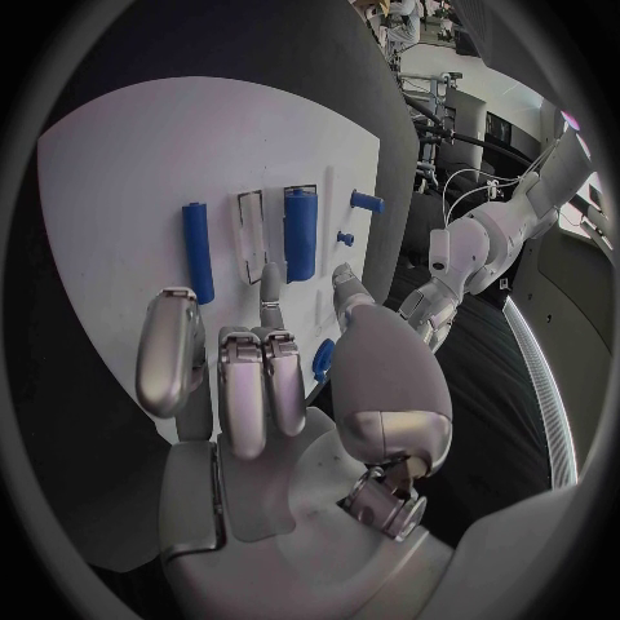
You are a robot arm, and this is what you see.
Camera-to-narrow blue bar seen at (196, 249) range?
1: 9 centimeters 2: 3 centimeters 3: 2 centimeters 4: 5 centimeters
Answer: 1
What is the depth value of the wide blue bar seen at (300, 233)?
1: 13 centimeters 2: 20 centimeters
Answer: 1
What is the depth value of pixel (382, 261)?
1: 90 centimeters 2: 48 centimeters
Answer: 2
Checking: how far is pixel (283, 297) from my camera right now?
1: 18 centimeters 2: 32 centimeters 3: 10 centimeters
Answer: 1
How far away does pixel (274, 151) sit from the point where this was shot?
1: 11 centimeters 2: 42 centimeters 3: 22 centimeters 4: 81 centimeters
Answer: 1
